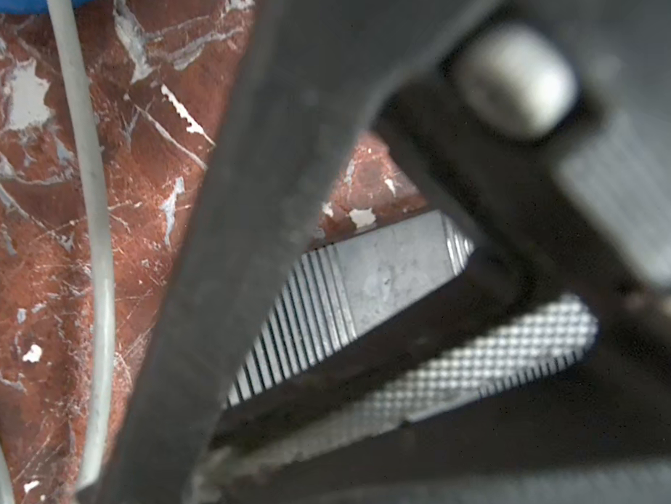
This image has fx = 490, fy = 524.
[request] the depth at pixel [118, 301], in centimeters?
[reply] 15.5 cm
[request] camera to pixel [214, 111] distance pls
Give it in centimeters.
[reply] 17.3 cm
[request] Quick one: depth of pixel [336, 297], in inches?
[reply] 6.3 in
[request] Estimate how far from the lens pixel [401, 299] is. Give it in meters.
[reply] 0.171 m
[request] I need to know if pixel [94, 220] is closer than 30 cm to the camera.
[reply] yes
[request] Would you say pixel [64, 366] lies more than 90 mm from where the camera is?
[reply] yes
